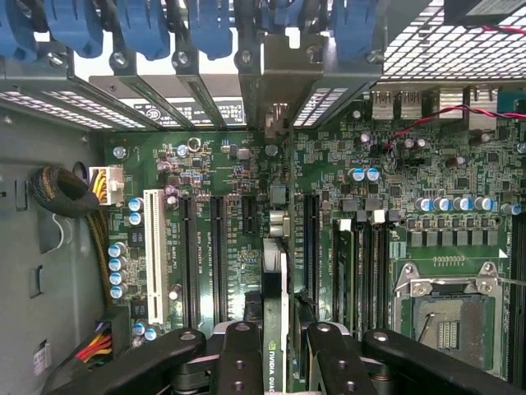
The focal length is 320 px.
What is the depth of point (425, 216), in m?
0.218
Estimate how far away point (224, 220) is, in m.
0.216
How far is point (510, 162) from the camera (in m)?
0.217
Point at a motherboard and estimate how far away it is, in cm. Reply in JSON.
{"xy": [393, 232], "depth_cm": 21.8}
